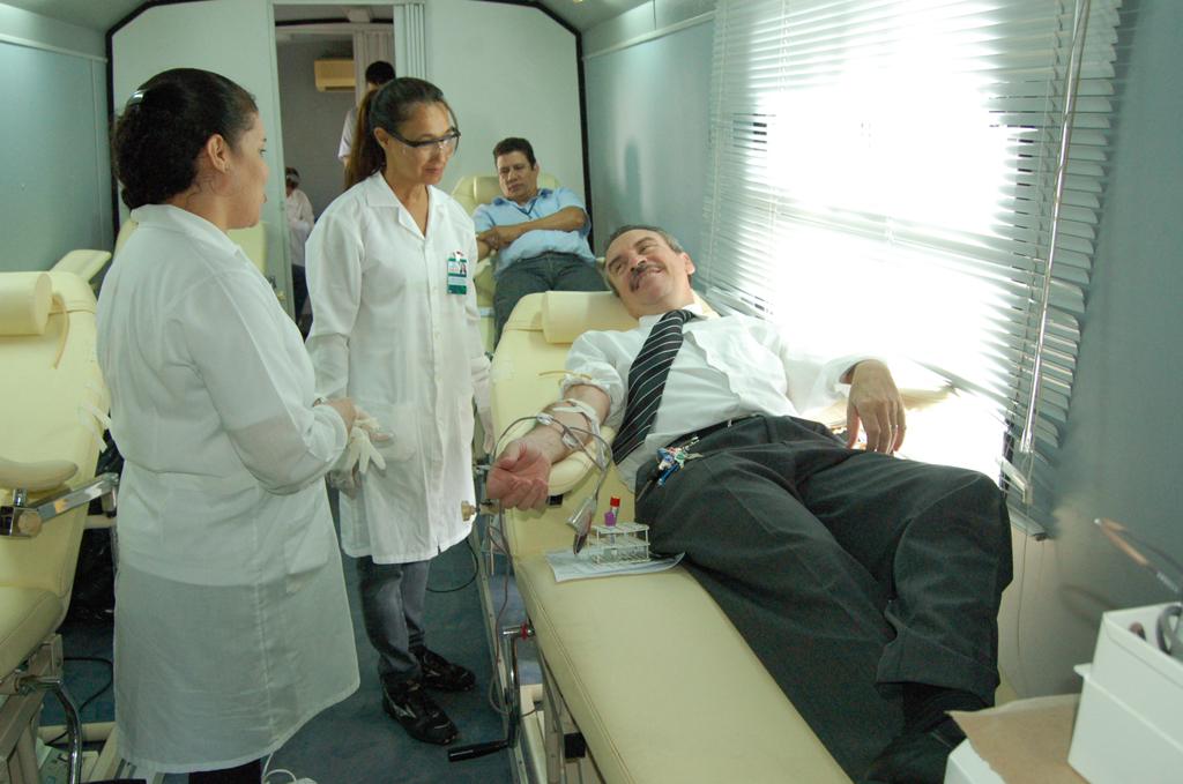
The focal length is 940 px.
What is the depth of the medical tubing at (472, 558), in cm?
312.0
